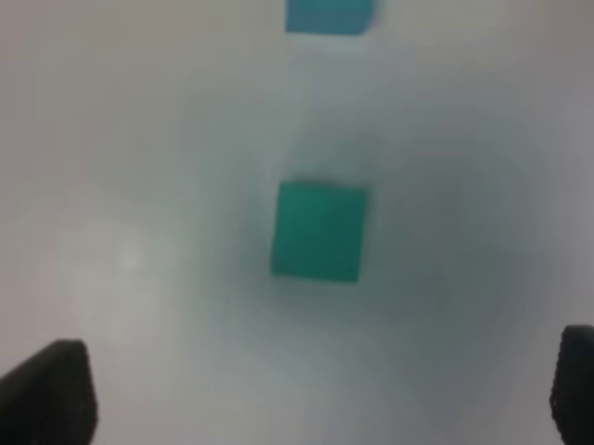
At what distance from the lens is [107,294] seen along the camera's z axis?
11.03 inches

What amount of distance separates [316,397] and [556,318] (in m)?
0.13

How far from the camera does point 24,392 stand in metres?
0.09

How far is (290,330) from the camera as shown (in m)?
0.29

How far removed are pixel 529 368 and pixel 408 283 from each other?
0.08 m

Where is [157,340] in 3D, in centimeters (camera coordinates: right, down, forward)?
(-7.0, 5.8, 28.1)

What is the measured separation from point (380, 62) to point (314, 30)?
3.9 cm

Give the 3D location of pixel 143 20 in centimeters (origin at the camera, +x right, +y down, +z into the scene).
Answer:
(-7.9, -10.2, 28.8)

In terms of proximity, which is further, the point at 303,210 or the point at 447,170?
the point at 447,170

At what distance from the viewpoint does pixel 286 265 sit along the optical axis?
0.25 meters

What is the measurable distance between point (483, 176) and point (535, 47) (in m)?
0.08

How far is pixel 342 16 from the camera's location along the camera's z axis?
0.873 ft

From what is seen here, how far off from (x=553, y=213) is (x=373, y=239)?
0.10m

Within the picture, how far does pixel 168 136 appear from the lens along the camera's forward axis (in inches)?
11.28

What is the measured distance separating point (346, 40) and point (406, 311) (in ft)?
0.47

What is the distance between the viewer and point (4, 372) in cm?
27.4

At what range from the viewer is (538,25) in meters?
0.31

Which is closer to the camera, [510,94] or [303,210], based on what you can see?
[303,210]

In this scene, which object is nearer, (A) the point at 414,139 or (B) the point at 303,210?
(B) the point at 303,210

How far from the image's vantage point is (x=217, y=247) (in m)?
0.29

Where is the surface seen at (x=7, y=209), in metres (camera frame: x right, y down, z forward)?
(-0.142, -0.006, 0.278)
